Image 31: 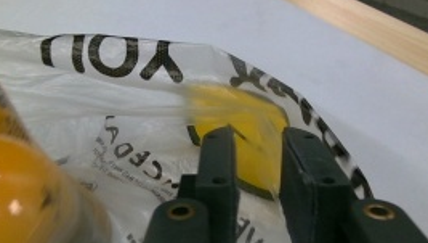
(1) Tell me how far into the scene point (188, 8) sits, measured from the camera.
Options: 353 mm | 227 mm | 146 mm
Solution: 353 mm
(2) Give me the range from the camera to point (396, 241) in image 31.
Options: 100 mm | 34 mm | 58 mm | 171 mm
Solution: 58 mm
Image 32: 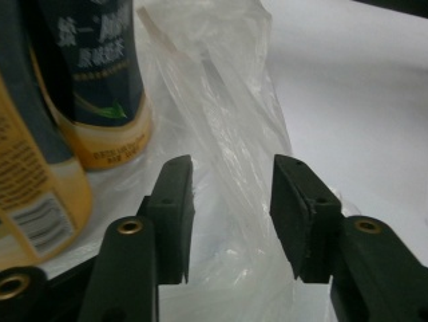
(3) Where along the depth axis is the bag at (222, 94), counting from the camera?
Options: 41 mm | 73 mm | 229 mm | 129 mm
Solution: 229 mm
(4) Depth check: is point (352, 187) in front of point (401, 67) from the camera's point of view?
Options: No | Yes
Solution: Yes
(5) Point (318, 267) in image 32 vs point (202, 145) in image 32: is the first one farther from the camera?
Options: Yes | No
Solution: No
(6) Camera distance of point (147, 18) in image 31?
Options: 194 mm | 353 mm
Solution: 353 mm
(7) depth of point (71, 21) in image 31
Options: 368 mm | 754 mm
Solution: 368 mm
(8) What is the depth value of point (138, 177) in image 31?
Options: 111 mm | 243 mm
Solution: 243 mm
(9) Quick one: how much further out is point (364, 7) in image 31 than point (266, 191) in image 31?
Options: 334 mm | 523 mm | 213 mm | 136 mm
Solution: 136 mm
